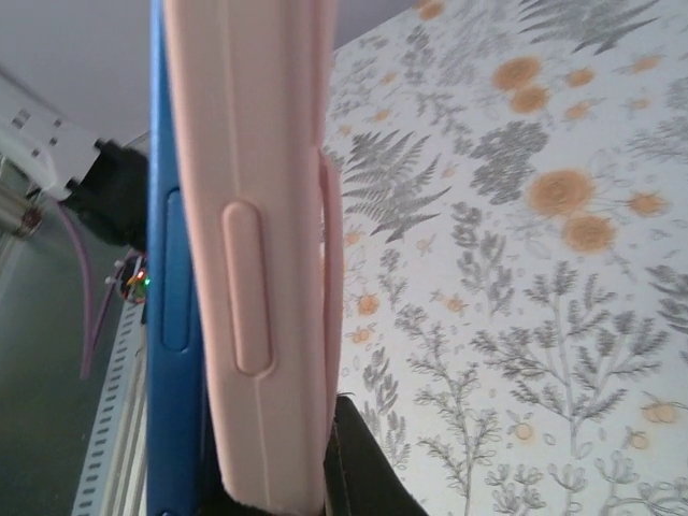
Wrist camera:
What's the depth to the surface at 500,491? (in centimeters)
26.7
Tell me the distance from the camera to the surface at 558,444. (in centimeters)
26.7
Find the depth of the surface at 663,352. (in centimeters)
26.8
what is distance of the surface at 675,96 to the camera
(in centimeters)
34.7
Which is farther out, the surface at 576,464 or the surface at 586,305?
surface at 586,305
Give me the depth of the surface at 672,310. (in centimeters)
27.7
